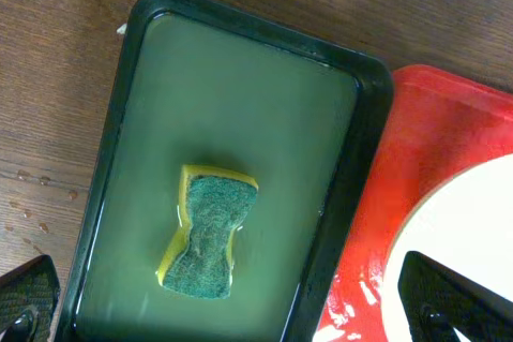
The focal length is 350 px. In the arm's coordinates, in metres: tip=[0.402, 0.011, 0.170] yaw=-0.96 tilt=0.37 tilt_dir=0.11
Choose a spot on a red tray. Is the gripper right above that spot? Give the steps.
Red tray: pixel (459, 123)
Going straight down, the gripper lands at: (189, 166)
Error right in the picture ~ 0.242 m
Error up in the picture ~ 0.031 m
Picture right, in the arm's axes = (cos(yaw), sin(yaw)) = (cos(-0.96), sin(-0.96)) = (0.574, -0.819)
Picture up, in the arm's axes = (-sin(yaw), cos(yaw)) = (0.819, 0.574)
Move = error right * picture right + error up * picture up = 0.242 * (0.574, -0.819) + 0.031 * (0.819, 0.574) = (0.164, -0.180) m
Target = tip + move = (0.402, 0.011) + (0.164, -0.180) = (0.566, -0.169) m
Distance to move = sqrt(0.164**2 + (-0.180)**2) = 0.244 m
Lined up (within 0.02 m)? 0.244 >= 0.02, so no
